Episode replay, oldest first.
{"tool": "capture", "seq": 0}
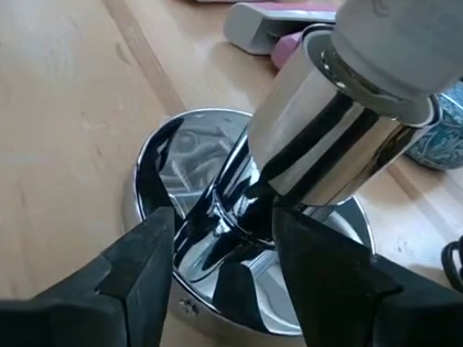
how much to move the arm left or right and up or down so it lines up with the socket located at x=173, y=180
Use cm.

2.0 cm to the left / 0.4 cm up

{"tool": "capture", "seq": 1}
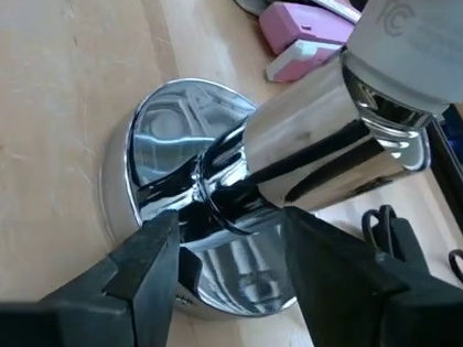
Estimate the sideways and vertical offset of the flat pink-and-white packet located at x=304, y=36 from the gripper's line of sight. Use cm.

5.4 cm to the right / 5.6 cm up

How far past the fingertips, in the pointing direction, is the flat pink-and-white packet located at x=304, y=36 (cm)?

about 13.1 cm

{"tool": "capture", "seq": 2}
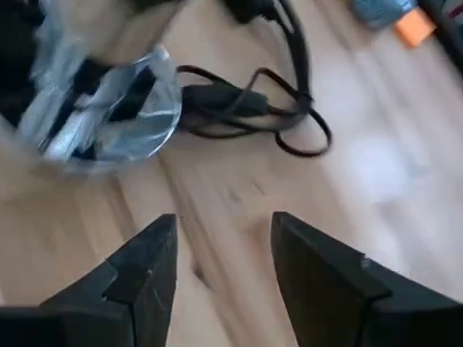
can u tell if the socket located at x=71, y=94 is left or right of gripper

left

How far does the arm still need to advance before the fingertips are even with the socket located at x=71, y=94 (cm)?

about 6.3 cm

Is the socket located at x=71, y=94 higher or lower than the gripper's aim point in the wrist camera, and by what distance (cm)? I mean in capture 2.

3.2 cm up

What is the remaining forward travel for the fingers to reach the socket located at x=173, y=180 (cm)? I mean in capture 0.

about 3.1 cm

